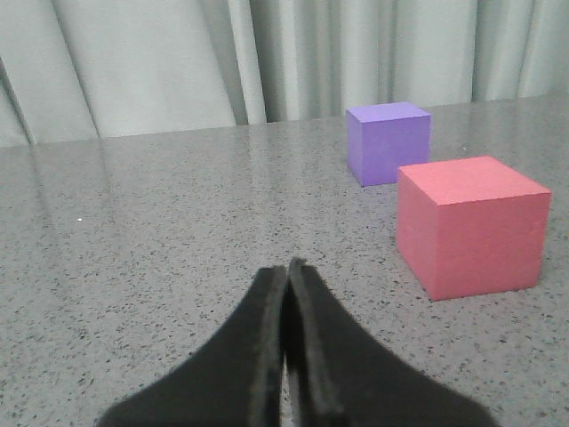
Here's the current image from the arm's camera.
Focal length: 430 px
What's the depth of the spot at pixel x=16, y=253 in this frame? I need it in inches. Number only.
13.1
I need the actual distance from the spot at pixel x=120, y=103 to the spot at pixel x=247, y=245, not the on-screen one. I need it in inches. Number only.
15.6
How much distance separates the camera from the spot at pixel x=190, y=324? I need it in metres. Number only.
0.240
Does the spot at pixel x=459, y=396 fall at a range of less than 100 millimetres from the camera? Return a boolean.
True
